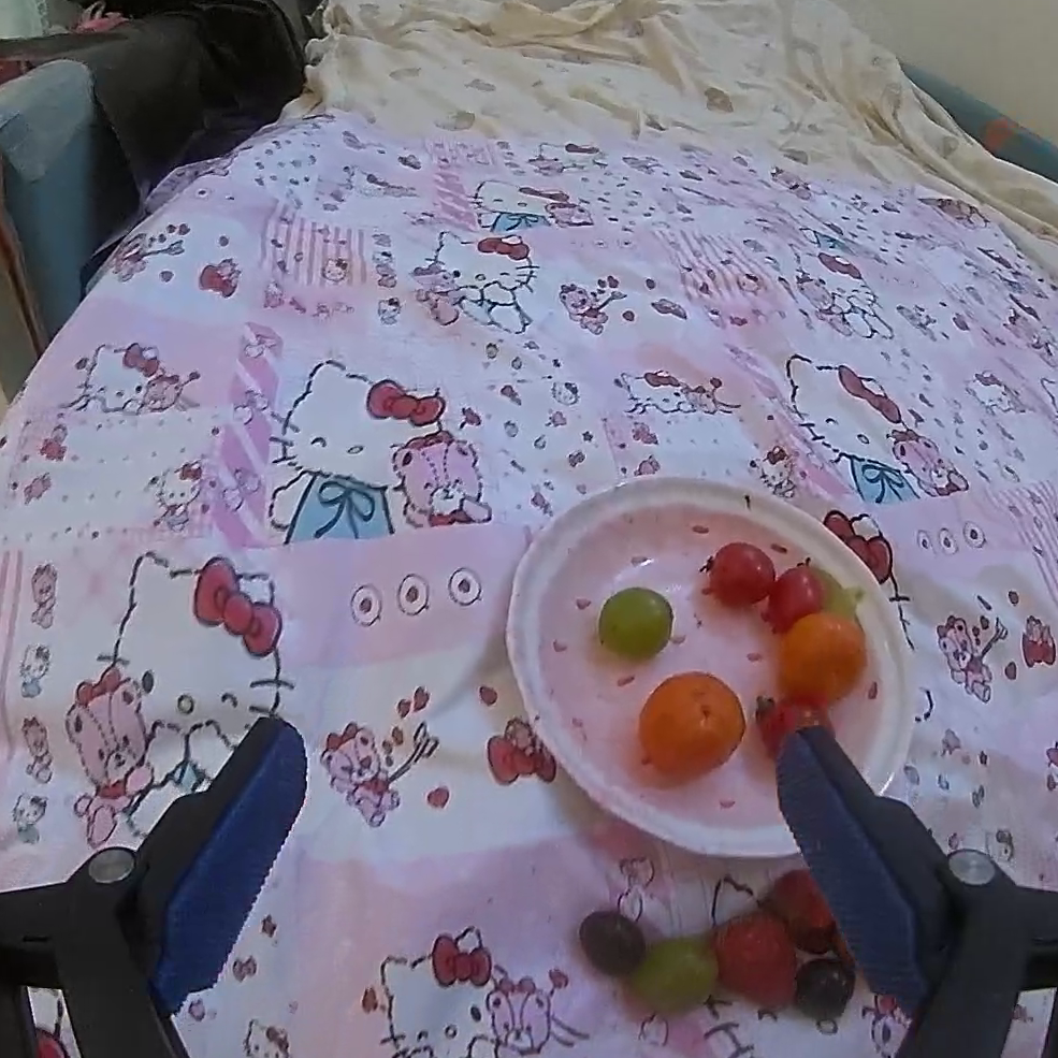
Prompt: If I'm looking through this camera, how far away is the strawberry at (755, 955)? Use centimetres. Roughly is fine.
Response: From where the picture was taken, the strawberry at (755, 955) is about 20 cm away.

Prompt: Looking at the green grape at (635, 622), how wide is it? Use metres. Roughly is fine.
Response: The width across the green grape at (635, 622) works out to 0.03 m.

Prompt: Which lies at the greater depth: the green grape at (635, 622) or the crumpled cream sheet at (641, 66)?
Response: As for the green grape at (635, 622) and the crumpled cream sheet at (641, 66), the farther away is the crumpled cream sheet.

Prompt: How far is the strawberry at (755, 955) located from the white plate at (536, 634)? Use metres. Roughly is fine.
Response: The vector from the strawberry at (755, 955) to the white plate at (536, 634) has a length of 0.16 m.

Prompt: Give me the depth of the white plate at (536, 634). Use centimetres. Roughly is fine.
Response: In camera coordinates, the white plate at (536, 634) has a depth of 28 cm.

